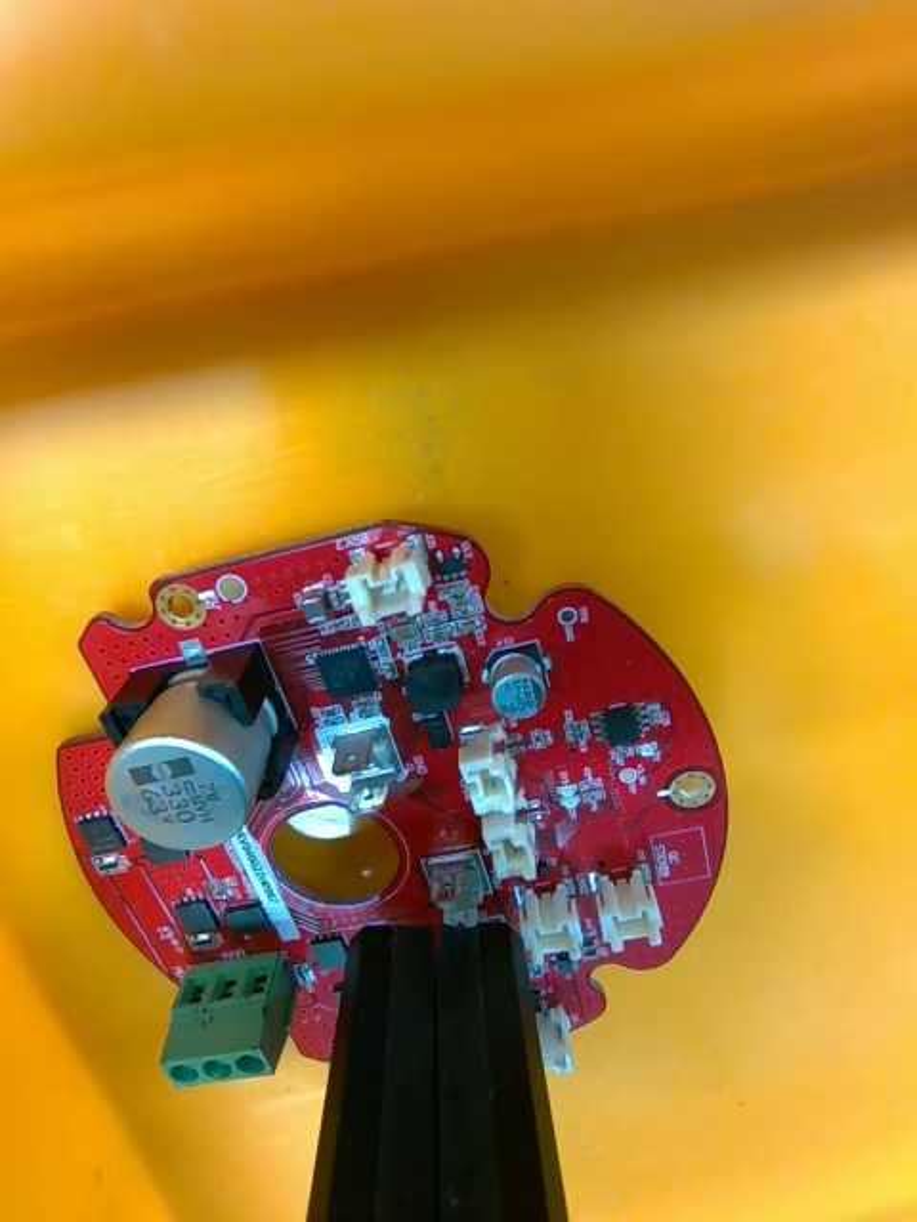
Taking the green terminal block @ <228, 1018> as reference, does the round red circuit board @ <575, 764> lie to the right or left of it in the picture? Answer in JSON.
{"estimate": "right"}
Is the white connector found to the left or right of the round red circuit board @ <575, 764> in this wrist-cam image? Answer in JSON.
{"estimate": "left"}
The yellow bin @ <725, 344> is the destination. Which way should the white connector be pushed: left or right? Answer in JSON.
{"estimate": "right"}
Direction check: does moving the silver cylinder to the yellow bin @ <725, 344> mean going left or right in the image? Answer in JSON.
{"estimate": "right"}
